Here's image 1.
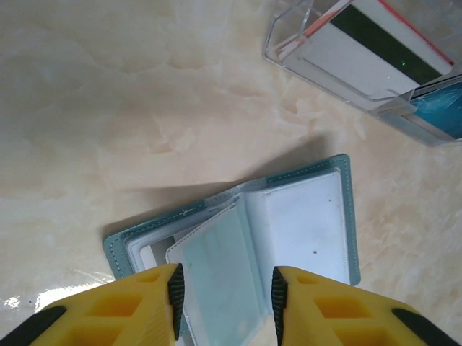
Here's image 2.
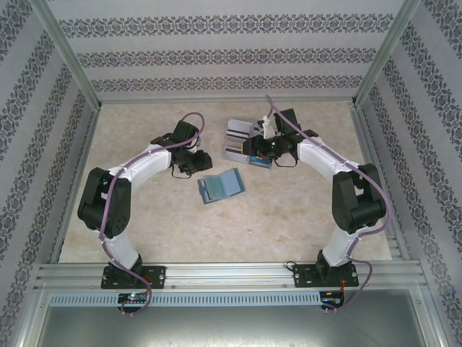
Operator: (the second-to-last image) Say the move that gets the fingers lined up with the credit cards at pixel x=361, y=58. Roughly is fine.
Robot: The sideways and vertical offset from the gripper's axis to the credit cards at pixel x=361, y=58 is 7 cm to the right and 6 cm up.
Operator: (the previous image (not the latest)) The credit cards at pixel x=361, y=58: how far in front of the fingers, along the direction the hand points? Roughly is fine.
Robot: Moving straight along its axis, the tool tip reaches the level of the credit cards at pixel x=361, y=58 after 10 cm.
